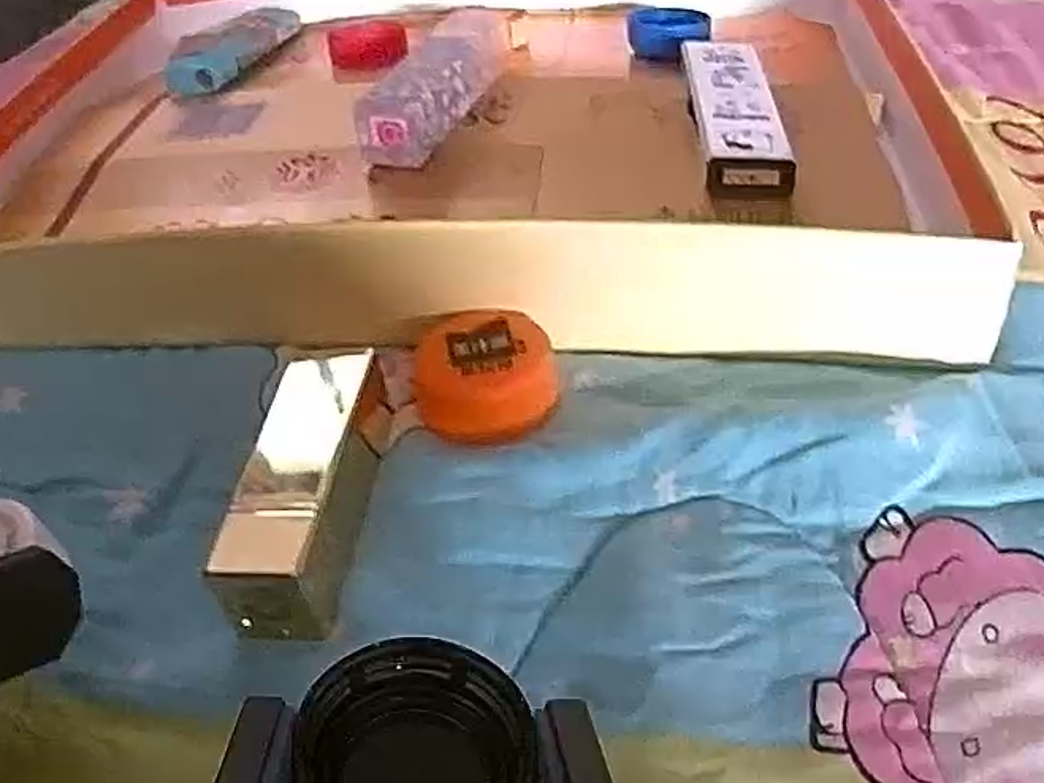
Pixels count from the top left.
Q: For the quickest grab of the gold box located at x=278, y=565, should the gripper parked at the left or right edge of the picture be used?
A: left
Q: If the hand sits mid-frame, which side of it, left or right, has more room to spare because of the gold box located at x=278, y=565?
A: right
